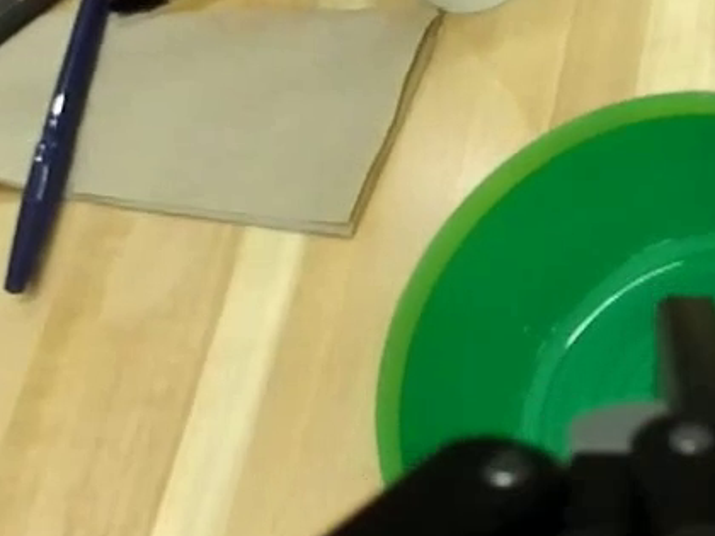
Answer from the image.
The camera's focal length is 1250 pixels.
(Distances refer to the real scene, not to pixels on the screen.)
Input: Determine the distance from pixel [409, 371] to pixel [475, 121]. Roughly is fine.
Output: around 5 in
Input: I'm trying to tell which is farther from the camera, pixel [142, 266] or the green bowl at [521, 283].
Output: pixel [142, 266]
